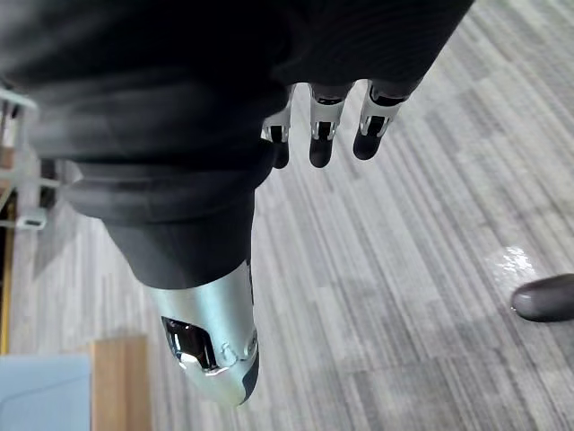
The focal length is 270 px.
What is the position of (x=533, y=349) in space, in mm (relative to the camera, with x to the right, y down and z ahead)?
(439, 216, 467)

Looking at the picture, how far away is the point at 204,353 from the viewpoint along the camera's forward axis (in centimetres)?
6.6

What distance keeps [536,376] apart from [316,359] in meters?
0.423

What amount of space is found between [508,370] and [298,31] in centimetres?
65.8

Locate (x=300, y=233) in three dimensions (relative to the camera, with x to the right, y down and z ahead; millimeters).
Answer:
(61, 25, 795)

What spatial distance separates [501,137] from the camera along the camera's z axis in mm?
560

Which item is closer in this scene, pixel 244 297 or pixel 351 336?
pixel 244 297

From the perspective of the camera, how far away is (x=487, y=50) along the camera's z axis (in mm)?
613

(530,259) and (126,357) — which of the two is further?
(126,357)

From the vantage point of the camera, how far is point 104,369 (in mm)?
987

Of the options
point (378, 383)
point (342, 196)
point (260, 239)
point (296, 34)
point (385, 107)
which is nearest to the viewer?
point (296, 34)

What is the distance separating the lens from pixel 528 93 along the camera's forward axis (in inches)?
21.63

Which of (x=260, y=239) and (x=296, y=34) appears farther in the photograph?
(x=260, y=239)

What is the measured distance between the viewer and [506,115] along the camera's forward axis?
1.848 ft

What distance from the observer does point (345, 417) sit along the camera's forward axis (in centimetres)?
61.6

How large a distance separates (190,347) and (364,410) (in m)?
0.683

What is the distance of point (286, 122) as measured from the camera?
0.478ft

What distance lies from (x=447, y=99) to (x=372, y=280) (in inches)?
18.01

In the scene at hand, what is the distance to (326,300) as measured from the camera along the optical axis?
0.700m

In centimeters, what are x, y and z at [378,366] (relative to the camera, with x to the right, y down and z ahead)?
(21.5, 31.1, 60.0)

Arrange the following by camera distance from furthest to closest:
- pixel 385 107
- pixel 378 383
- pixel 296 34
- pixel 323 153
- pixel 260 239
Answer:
pixel 260 239
pixel 378 383
pixel 323 153
pixel 385 107
pixel 296 34

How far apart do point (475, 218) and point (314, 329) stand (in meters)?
0.444

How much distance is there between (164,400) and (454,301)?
3.327 ft
